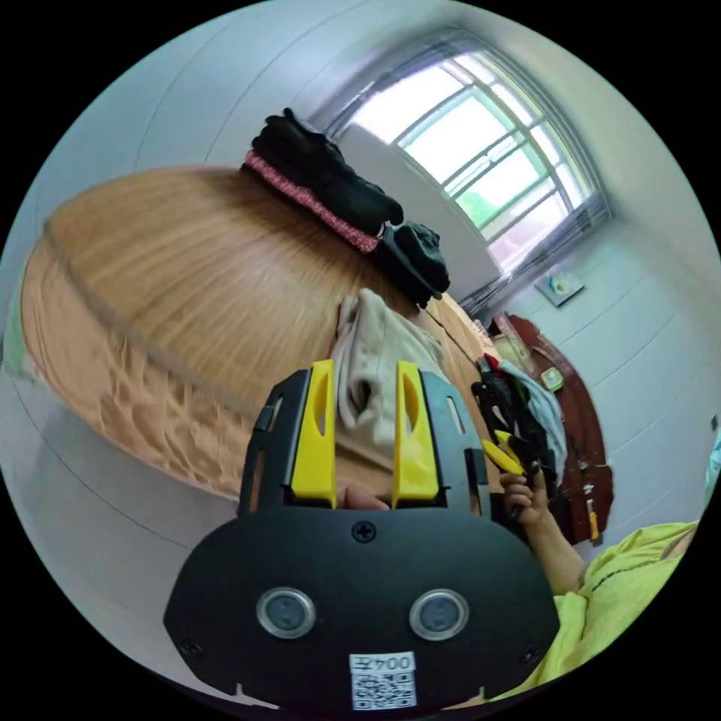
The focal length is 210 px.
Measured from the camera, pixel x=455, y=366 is 96.0 centimeters away.
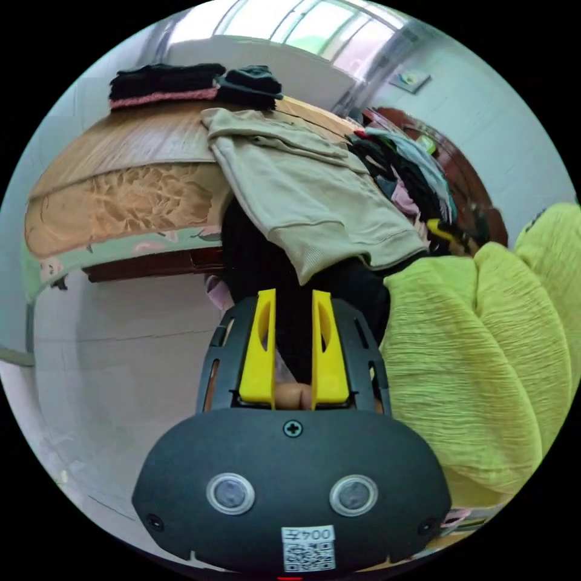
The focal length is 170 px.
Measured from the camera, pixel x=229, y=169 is 29.0 centimeters away.
